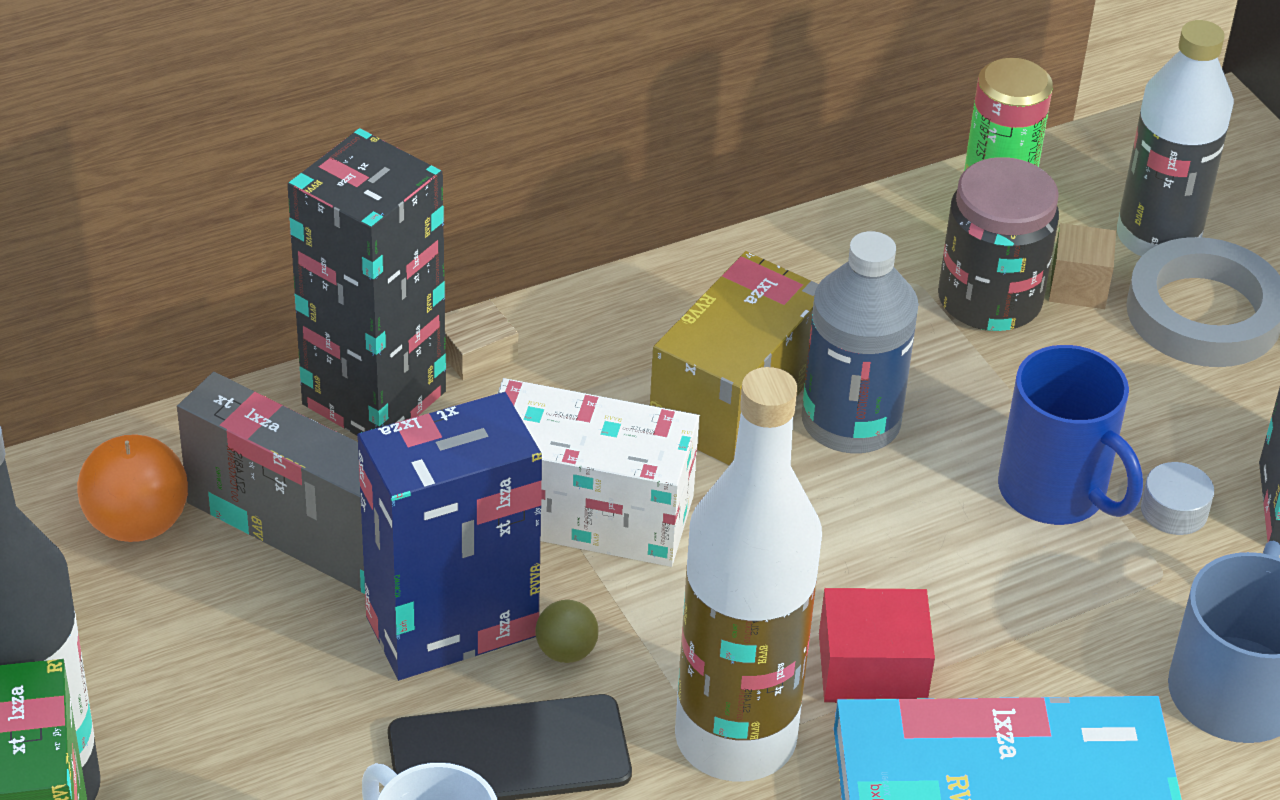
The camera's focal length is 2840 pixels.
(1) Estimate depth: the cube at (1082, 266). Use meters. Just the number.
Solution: 2.02
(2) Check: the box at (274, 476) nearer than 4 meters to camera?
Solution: yes
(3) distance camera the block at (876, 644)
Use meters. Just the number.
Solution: 1.76
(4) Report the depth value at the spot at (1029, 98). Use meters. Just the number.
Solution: 2.01
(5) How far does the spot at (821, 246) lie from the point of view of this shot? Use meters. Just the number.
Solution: 2.09
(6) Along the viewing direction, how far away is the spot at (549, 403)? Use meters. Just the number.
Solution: 1.85
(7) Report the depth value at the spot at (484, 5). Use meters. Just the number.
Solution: 2.13
